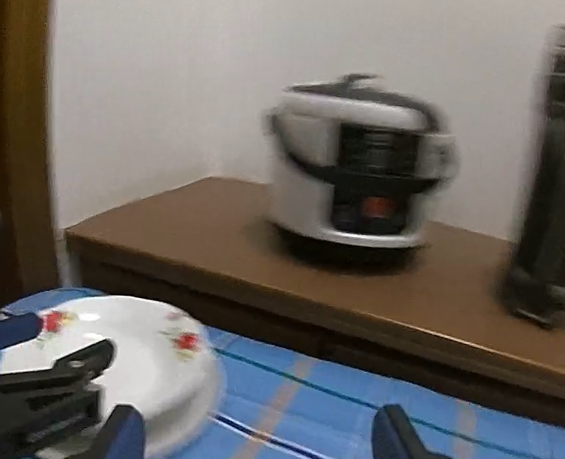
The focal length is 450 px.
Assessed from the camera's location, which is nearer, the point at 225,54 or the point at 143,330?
the point at 143,330

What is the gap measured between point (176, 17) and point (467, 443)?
27.87 inches

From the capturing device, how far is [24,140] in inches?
17.93

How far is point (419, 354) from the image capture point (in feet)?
1.310

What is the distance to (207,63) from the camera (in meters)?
0.782

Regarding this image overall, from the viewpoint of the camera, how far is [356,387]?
1.218 feet

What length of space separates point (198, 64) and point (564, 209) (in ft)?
2.065

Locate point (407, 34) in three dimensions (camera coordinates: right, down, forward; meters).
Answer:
(0.211, -0.336, 0.690)

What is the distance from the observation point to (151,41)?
2.066 feet

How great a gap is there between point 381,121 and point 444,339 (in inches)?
8.77

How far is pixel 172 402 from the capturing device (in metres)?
0.294

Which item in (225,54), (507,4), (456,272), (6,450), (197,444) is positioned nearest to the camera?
(6,450)

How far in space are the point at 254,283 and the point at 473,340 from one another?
0.740ft

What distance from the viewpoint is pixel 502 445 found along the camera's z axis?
0.309 m

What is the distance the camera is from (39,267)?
513mm

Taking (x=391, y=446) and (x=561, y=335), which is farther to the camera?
(x=561, y=335)

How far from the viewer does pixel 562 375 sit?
347 millimetres

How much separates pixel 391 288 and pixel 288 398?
0.186 meters

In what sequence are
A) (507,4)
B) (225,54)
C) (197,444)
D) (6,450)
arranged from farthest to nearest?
(225,54), (507,4), (197,444), (6,450)

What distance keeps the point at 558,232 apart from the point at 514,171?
325mm

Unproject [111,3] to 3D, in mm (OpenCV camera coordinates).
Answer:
(-225, -321, 531)

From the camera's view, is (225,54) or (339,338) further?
(225,54)

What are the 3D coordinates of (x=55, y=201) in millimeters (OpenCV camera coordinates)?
(-289, -44, 525)
